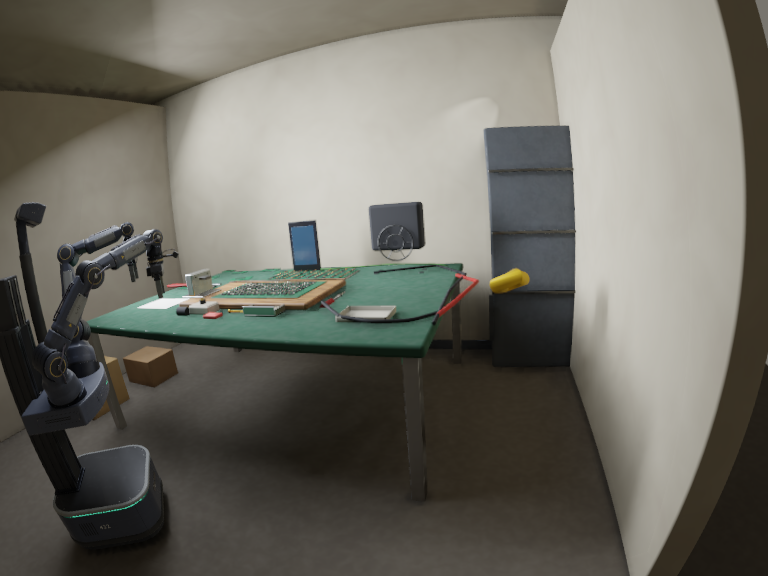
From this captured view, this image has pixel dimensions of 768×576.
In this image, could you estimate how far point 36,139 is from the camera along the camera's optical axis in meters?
1.992

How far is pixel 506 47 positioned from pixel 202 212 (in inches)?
120.54

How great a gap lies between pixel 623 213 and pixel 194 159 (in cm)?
359.5

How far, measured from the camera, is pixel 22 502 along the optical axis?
1203 millimetres

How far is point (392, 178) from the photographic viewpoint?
290.2 centimetres

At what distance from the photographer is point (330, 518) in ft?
4.610

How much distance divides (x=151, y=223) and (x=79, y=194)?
2.883 ft

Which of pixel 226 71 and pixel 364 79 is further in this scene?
pixel 226 71

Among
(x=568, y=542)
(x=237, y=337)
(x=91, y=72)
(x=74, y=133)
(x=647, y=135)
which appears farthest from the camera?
(x=74, y=133)

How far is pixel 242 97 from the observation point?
307.4 cm

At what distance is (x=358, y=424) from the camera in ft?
6.975

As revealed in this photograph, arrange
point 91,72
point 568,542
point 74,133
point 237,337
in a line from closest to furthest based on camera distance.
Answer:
1. point 568,542
2. point 237,337
3. point 91,72
4. point 74,133

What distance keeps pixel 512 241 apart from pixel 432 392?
1105 mm

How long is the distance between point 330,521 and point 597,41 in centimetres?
231.3

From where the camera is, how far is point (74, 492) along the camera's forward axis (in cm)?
110.1

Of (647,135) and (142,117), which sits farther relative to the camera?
(142,117)

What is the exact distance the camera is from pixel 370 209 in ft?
8.015

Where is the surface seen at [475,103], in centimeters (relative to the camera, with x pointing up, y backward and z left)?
(135.3, -258.9, -67.1)

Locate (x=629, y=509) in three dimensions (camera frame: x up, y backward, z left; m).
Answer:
(-0.794, -1.046, -0.880)

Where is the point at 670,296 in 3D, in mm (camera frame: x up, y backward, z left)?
(-25, -918, -829)

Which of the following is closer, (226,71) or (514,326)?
(514,326)

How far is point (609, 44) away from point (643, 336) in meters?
1.116

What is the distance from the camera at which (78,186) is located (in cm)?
245.4
